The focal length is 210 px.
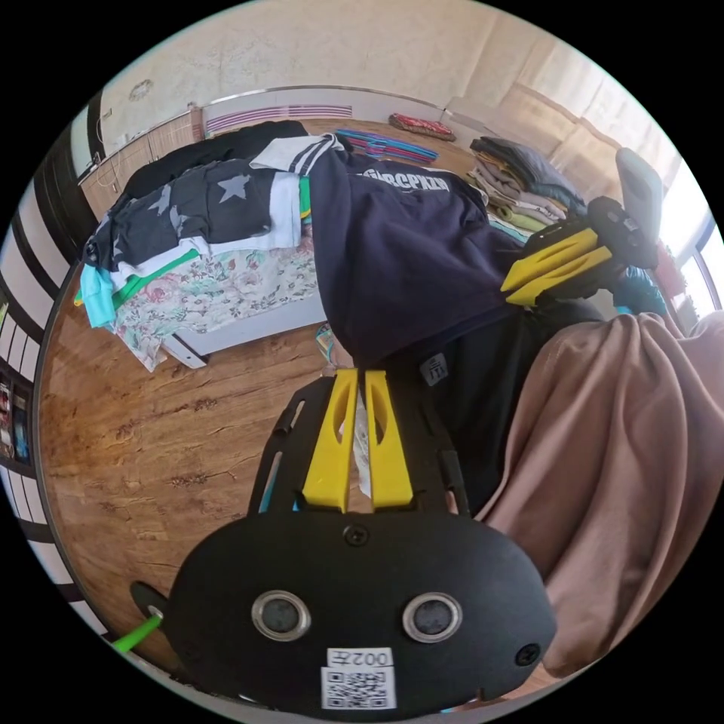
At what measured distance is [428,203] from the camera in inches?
15.64

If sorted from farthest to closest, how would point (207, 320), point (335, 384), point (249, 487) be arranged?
point (249, 487) → point (207, 320) → point (335, 384)

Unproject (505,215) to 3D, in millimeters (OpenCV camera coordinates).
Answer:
(475, -513, 515)

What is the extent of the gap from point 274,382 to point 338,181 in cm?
68.2

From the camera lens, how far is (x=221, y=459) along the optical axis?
62.1 cm

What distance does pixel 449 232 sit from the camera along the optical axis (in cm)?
37.2

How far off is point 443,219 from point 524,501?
51.9cm

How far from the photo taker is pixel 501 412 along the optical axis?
12.7cm

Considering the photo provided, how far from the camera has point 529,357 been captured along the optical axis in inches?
5.73

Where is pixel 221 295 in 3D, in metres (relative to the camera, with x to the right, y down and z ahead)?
(-0.355, -0.177, 0.437)

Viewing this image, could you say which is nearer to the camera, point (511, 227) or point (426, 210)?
point (426, 210)

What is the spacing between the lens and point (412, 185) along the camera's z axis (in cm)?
43.3

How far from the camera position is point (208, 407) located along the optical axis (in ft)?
2.234

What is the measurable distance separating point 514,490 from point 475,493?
0.083 feet

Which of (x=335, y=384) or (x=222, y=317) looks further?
(x=222, y=317)

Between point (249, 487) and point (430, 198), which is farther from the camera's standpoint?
point (249, 487)

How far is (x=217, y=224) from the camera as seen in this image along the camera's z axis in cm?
27.9

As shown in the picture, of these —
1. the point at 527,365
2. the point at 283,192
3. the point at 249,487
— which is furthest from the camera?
the point at 249,487

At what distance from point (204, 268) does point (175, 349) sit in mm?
405

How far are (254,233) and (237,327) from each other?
40.1 cm

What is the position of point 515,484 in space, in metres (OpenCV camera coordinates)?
(0.092, 0.072, 0.099)

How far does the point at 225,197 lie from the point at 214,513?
0.928 meters

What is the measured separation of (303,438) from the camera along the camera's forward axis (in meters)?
0.079
